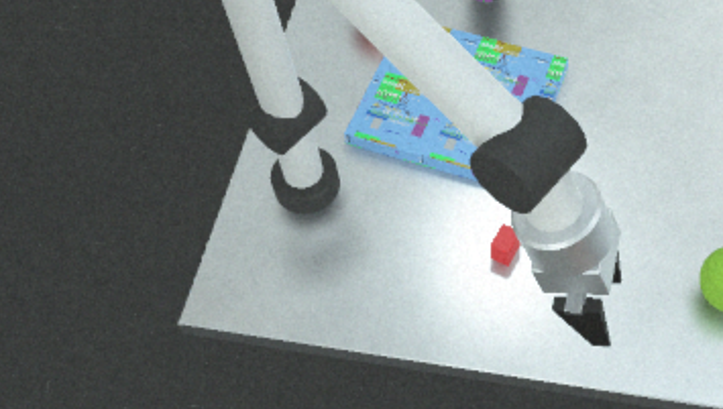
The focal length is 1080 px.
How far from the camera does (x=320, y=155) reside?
1.302 meters

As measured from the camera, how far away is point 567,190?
80.1 cm

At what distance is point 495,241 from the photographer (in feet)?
3.997

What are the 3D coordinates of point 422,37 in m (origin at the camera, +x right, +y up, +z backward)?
(0.044, 0.123, -0.791)

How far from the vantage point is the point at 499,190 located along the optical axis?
78.8 centimetres

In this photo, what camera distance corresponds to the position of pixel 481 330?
1.201 m

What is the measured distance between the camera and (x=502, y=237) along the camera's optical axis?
122.0cm

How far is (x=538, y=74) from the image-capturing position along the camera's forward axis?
134.3 centimetres

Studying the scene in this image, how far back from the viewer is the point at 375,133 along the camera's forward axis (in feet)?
4.348

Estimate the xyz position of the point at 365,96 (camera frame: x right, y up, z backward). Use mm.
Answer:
(5, 135, -1356)

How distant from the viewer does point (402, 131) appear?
1322 mm
